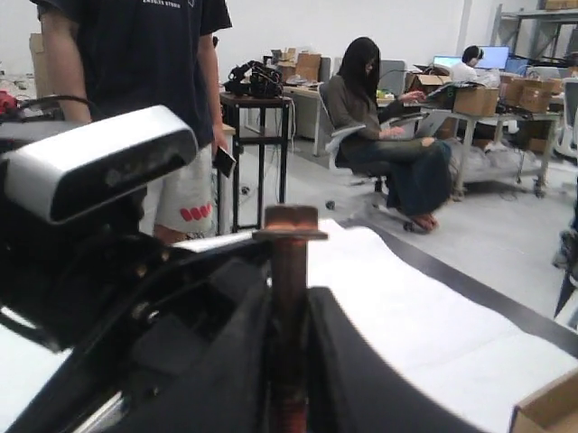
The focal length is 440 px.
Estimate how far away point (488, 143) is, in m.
3.79
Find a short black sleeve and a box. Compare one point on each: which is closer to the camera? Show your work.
Short black sleeve: pixel (215, 18), depth ~ 127.3 cm
Box: pixel (479, 101), depth ~ 336.3 cm
Comparison: 127.3 < 336.3
Closer to the camera: short black sleeve
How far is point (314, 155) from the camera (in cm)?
497.9
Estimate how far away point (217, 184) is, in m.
2.11
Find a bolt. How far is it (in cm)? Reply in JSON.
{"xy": [292, 225], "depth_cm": 11.2}
